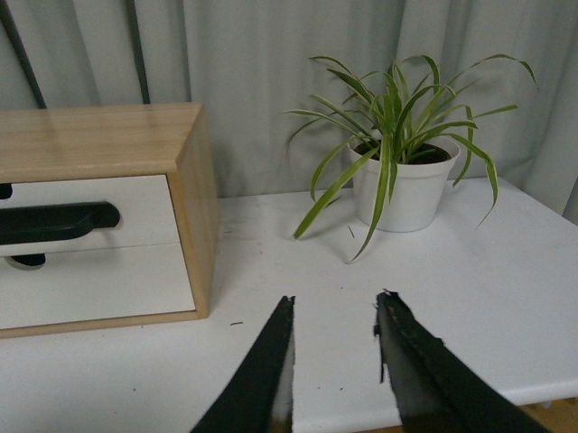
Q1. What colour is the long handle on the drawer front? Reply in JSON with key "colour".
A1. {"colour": "black"}

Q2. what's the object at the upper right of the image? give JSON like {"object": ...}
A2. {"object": "potted plant"}

Q3. Which one's nearer, the spot at (500, 317) or the spot at (97, 411)?
A3. spot at (97, 411)

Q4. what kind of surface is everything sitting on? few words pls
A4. a white tabletop

Q5. Is the spot at (316, 280) more than 120 centimeters from where the picture was taken? Return a boolean.
A5. False

Q6. Can you tell me whether the spot at (486, 60) or the spot at (78, 366) is closer to the camera?
A6. spot at (78, 366)

